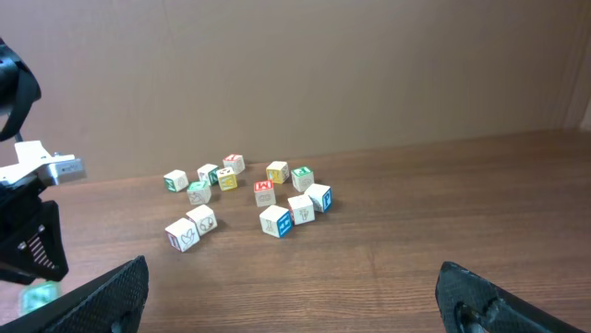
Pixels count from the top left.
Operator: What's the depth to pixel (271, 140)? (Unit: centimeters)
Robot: About 62.7 centimeters.
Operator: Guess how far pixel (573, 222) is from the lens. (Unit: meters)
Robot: About 0.358 meters.
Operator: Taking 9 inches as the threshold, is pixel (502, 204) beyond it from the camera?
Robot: Yes.
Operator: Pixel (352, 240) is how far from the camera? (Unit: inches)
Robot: About 15.1 inches.
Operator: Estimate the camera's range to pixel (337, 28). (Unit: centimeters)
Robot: About 52.9 centimeters.
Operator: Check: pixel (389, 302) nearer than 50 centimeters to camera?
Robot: Yes.
